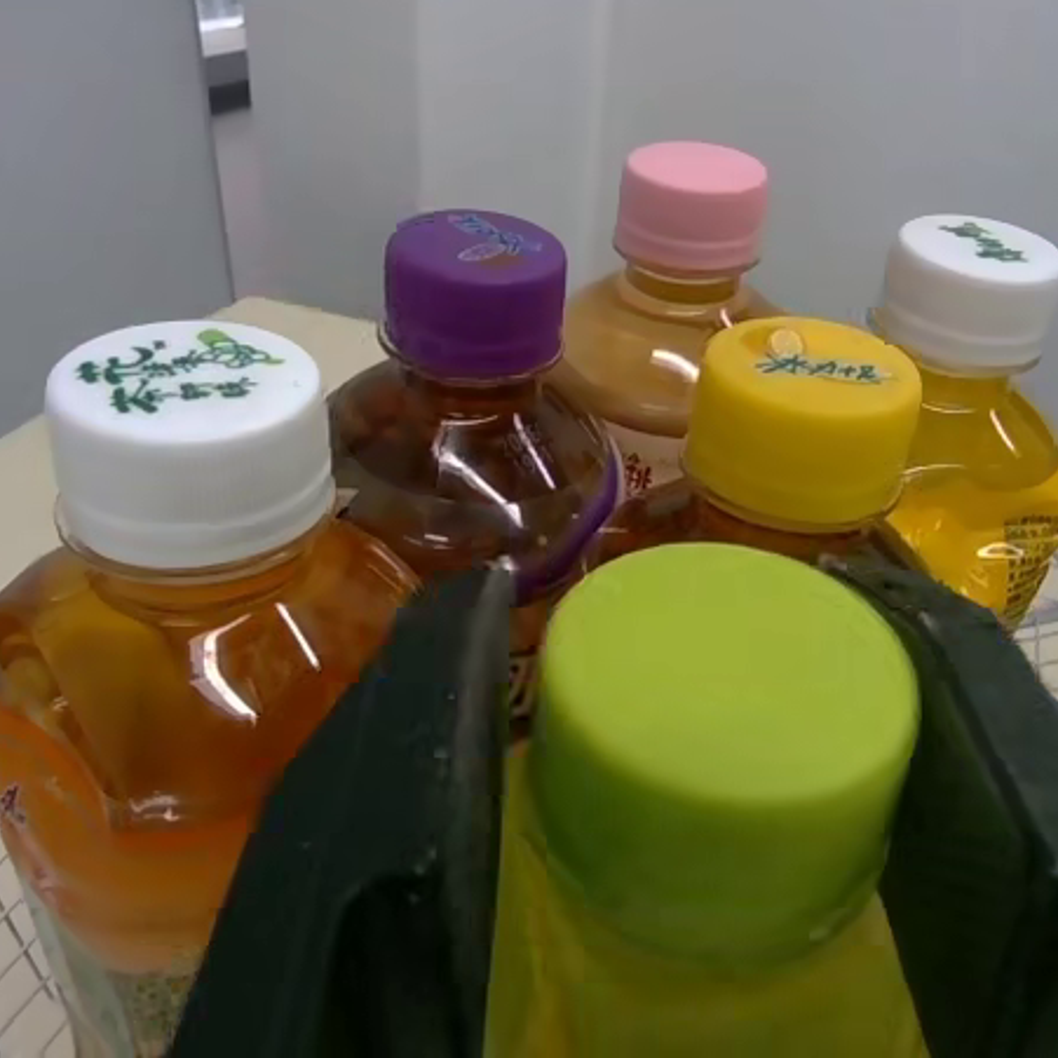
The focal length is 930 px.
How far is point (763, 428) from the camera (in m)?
0.12
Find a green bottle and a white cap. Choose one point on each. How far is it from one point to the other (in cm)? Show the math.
Green bottle: at (707, 782), depth ≈ 6.6 cm
White cap: at (191, 425), depth ≈ 10.4 cm
Gap across the image ≈ 6.1 cm
Depth gap = 10.4 − 6.6 = 3.8 cm
Straight-line distance = √(gap across the image² + depth gap²) = √(6.1² + 3.8²) = 7.2 cm
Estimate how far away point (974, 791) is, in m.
0.06
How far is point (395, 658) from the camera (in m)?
0.07
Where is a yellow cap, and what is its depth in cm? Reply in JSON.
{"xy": [805, 402], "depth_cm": 11.6}
